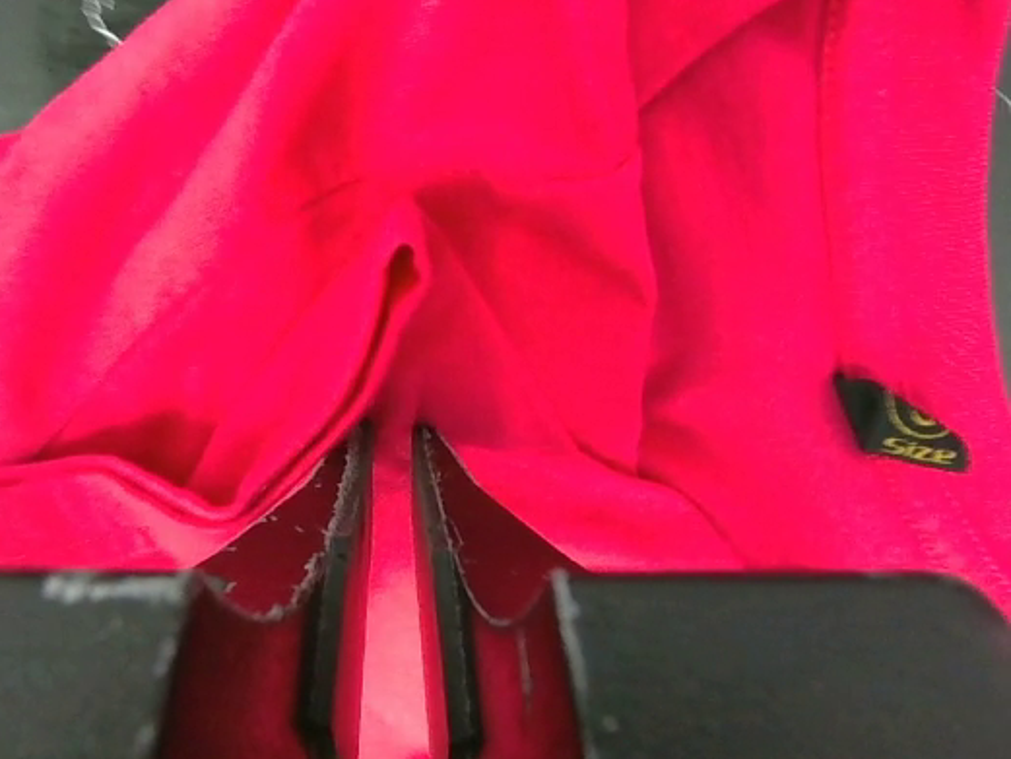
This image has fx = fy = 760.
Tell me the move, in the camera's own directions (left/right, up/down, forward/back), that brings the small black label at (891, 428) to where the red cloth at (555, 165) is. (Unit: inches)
Left 2.4 inches, up 1.8 inches, back 0.1 inches

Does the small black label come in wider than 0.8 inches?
No

